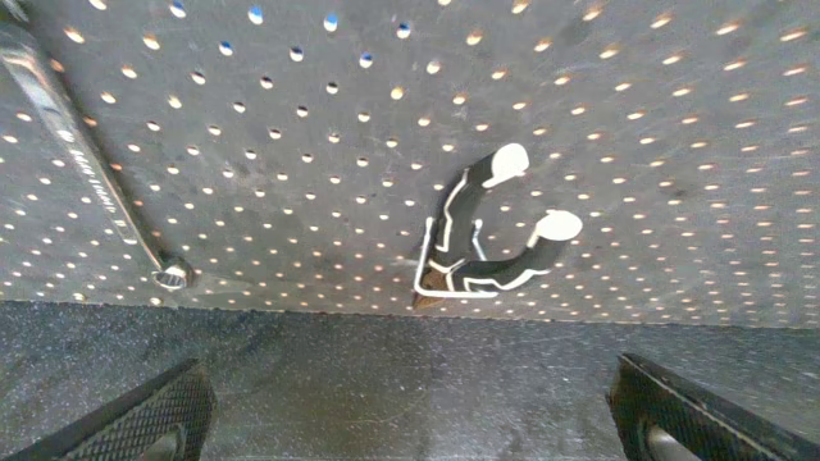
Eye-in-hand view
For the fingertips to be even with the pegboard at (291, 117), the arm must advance 4.2 in.
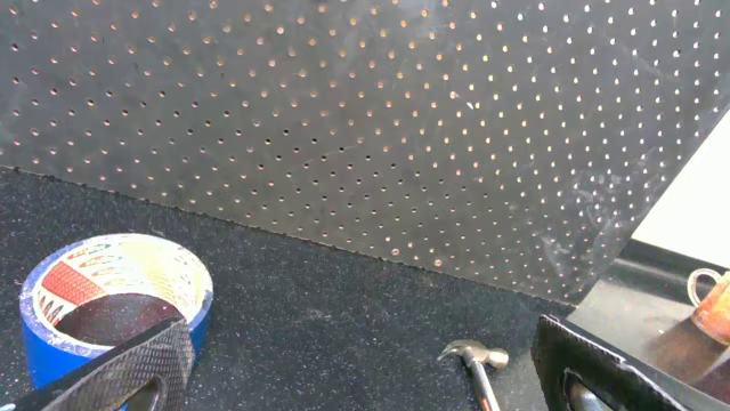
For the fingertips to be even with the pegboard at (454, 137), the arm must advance 10.2 in.
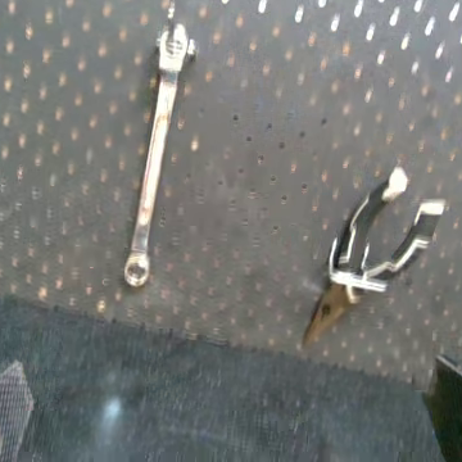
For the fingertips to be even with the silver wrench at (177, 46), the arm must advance 9.5 in.
